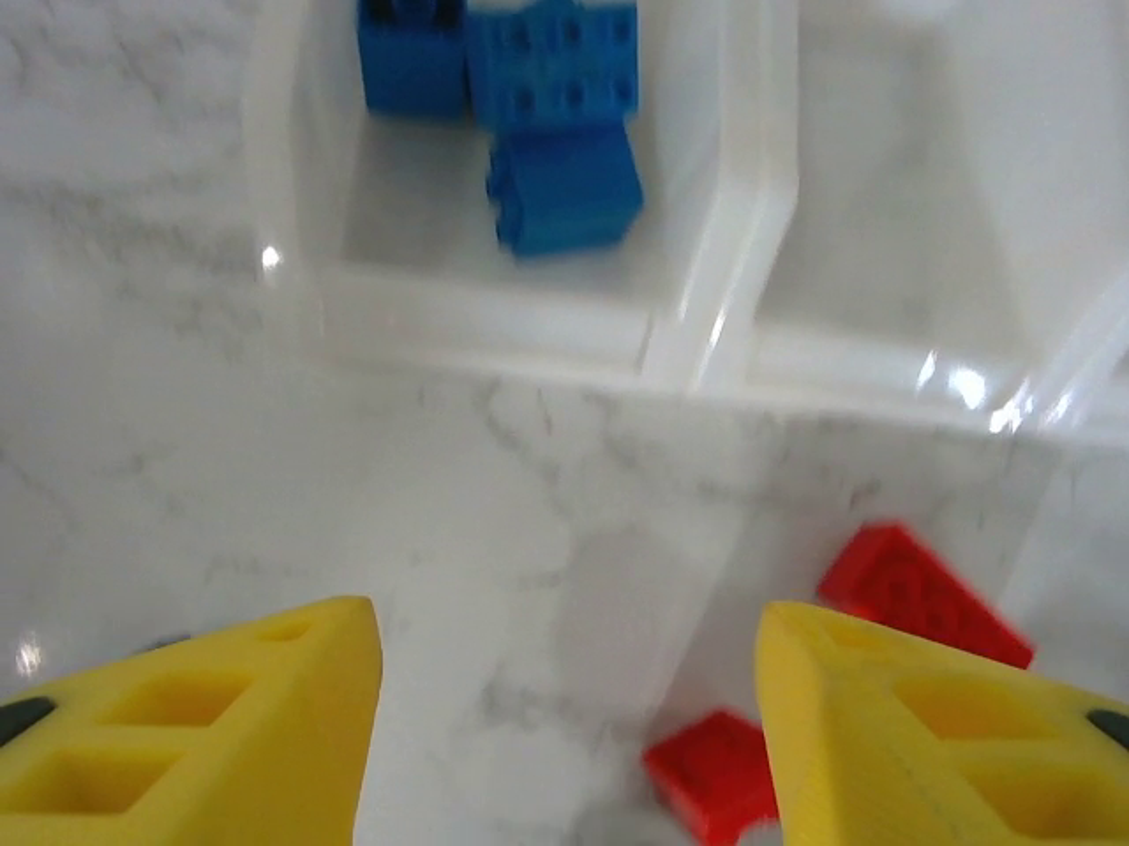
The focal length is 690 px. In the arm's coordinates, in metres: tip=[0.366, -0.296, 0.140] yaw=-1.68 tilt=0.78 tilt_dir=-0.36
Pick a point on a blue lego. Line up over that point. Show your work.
Blue lego: pixel (554, 62)
Spot straight below the gripper: (477, 604)
Offset right in the image ≈ 0.011 m
Offset up in the image ≈ 0.150 m
Image right, in the arm's axes = (cos(yaw), sin(yaw)) = (cos(-1.68), sin(-1.68)) = (-0.109, -0.994)
Image up, in the arm's axes = (-sin(yaw), cos(yaw)) = (0.994, -0.109)
Move = offset right × image right + offset up × image up = 0.011 × (-0.109, -0.994) + 0.150 × (0.994, -0.109) = (0.148, -0.027) m
New position = tip + move = (0.366, -0.296) + (0.148, -0.027) = (0.514, -0.323) m
Distance to move = √(0.148² + (-0.027)²) = 0.150 m
Lined up before moving (within 0.02 m)? 0.150 ≥ 0.02, so no
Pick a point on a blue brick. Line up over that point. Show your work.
Blue brick: pixel (410, 39)
Spot straight below the gripper: (477, 604)
Offset right in the image ≈ -0.030 m
Offset up in the image ≈ 0.161 m
Image right, in the arm's axes = (cos(yaw), sin(yaw)) = (cos(-1.68), sin(-1.68)) = (-0.109, -0.994)
Image up, in the arm's axes = (-sin(yaw), cos(yaw)) = (0.994, -0.109)
Move = offset right × image right + offset up × image up = -0.030 × (-0.109, -0.994) + 0.161 × (0.994, -0.109) = (0.163, 0.012) m
New position = tip + move = (0.366, -0.296) + (0.163, 0.012) = (0.529, -0.284) m
Distance to move = √(0.163² + 0.012²) = 0.163 m
Lined up before moving (within 0.02 m)? 0.163 ≥ 0.02, so no
